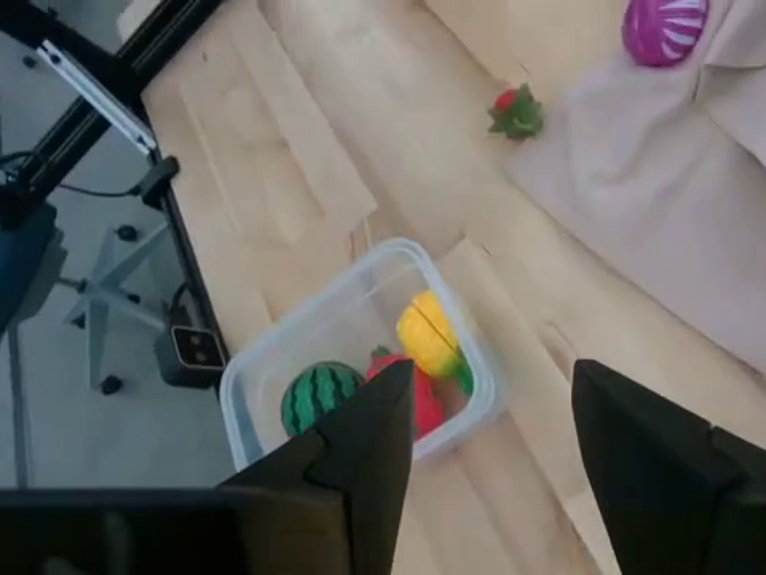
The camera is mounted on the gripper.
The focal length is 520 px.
If you stood in front of the camera looking at it, would the red toy strawberry seen at 517,118 be on your right? no
Turn the picture a quarter turn clockwise: would the striped green watermelon be above or below the red toy strawberry seen at 517,118? above
